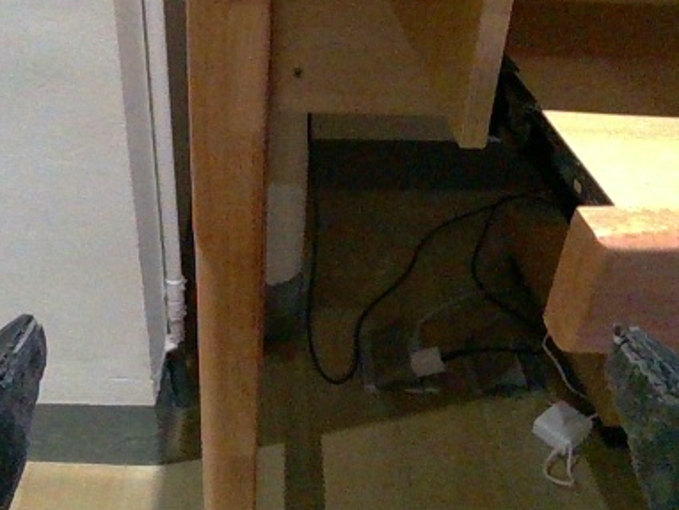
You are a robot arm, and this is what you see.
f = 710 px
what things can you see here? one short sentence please there's a wooden desk with an open drawer, some black and white cables, white plugs or adapters on the floor, and a white pipe by the wall.
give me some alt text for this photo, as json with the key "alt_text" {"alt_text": "view under a wooden desk, with tangled cables in the shadows and gripper fingers at the edges"}
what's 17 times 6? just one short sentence 17 times 6 is 102.
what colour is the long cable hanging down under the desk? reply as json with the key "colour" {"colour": "black"}
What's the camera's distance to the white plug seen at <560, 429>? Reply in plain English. Looking through the camera, the white plug seen at <560, 429> is about 99.9 cm away.
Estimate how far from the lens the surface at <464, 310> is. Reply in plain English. The range from the camera to the surface at <464, 310> is 121.2 cm.
